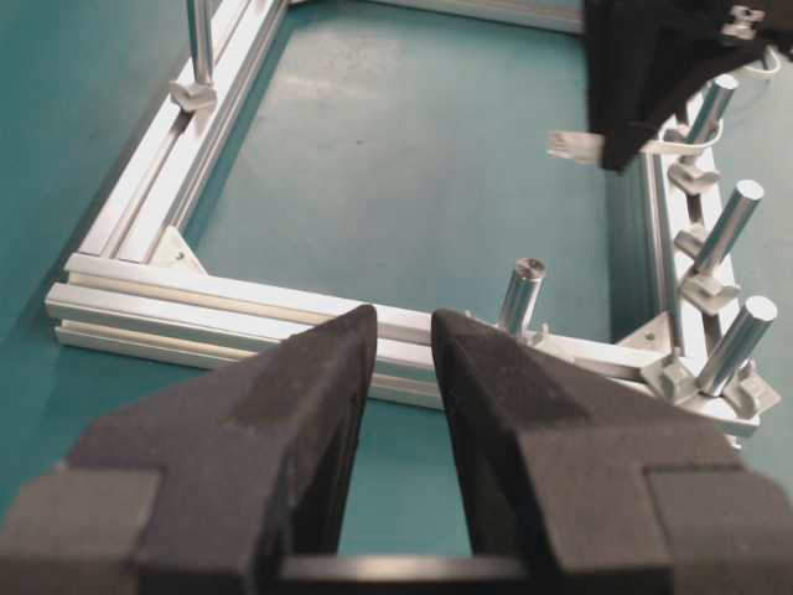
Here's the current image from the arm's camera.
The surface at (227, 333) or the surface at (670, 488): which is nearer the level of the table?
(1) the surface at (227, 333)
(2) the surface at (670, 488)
(1)
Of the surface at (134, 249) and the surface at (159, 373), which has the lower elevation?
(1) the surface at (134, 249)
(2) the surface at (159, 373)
(2)
